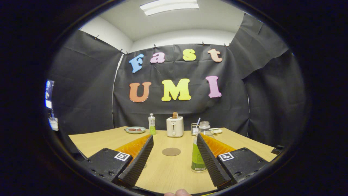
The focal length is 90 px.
Checking: how far is the spot at pixel <196, 75> from my camera right now? Tell me briefly. Answer: Maybe 102.2 centimetres.
Checking: how far is the round brown coaster located at <171, 151> from my camera right now? Tell me briefly. Answer: Maybe 37.4 centimetres.
Checking: how far is the small metal cup located at <194, 128> from my camera right now? Tell me briefly. Answer: Maybe 67.5 centimetres.
Checking: how far is the small dish located at <215, 130> from my camera right now? Tell me briefly. Answer: Maybe 65.2 centimetres.
Checking: how far is the plate located at <135, 130> from my camera right now? Tell me briefly. Answer: Maybe 73.2 centimetres.
Checking: how far is the spot at pixel <114, 142> from my camera right now? Tell me briefly. Answer: Maybe 38.5 centimetres.
Is the distance from the camera to the spot at pixel <144, 87> greater than the distance to the white toaster located at <174, 126>? Yes or no? Answer: yes
